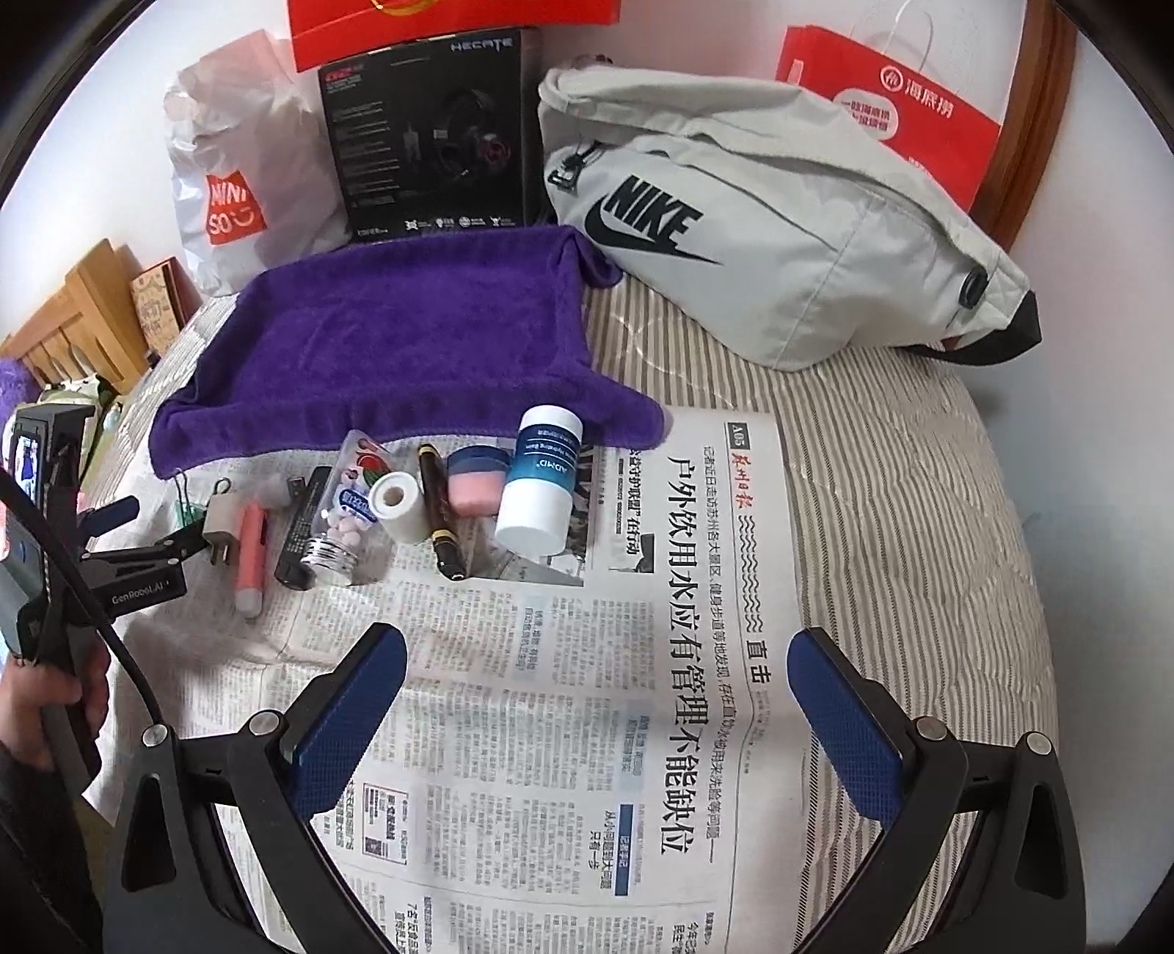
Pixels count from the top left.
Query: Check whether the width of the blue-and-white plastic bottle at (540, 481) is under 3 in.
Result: yep
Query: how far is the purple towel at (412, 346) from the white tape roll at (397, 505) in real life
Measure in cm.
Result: 15.3 cm
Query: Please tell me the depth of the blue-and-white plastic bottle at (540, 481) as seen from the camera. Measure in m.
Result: 0.223 m
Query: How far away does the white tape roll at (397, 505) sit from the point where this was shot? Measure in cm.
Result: 22.4 cm
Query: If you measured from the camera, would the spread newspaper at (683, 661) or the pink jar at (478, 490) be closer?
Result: the spread newspaper
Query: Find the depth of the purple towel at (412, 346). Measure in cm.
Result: 31.1 cm
